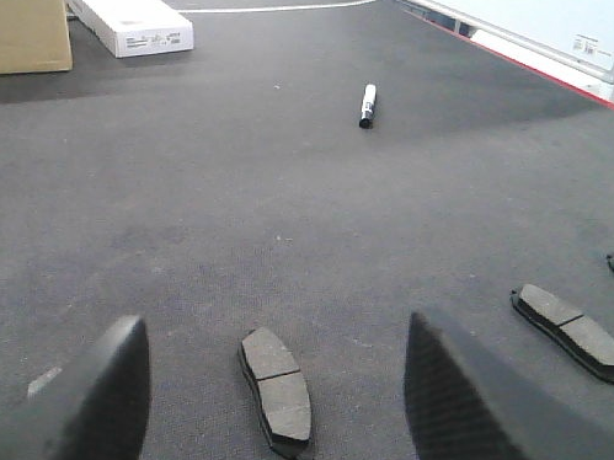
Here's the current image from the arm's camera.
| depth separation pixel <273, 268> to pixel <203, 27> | 25.5 inches. |
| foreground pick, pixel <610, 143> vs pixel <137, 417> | Pixel <137, 417>. |
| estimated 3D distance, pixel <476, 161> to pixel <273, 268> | 13.6 inches. |
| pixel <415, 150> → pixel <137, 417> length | 27.6 inches. |
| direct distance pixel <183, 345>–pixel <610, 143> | 25.8 inches. |
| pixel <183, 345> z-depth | 18.2 inches. |
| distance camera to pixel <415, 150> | 30.7 inches. |
